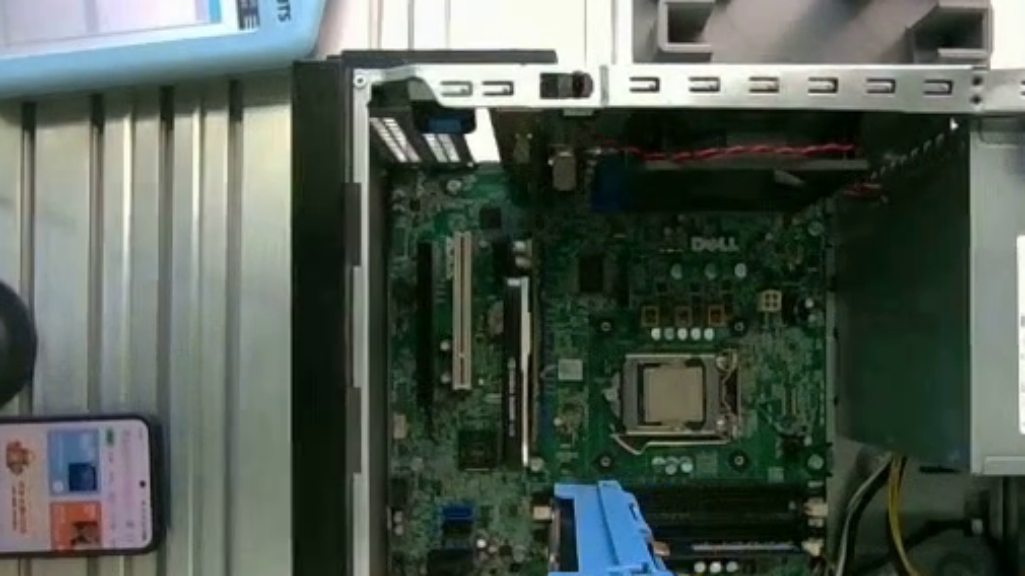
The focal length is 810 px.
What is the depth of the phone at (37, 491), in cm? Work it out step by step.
Actual span ≈ 7.6 cm
Edge pixels: (36, 418), (39, 553)
Span in the image = √((39 - 36)² + (553 - 418)²) = 135 px
Depth = focal length · actual span / span in the image = 810 · 7.6 / 135 = 45.6 cm
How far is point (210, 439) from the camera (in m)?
0.46
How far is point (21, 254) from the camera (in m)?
0.46
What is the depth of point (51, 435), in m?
0.45
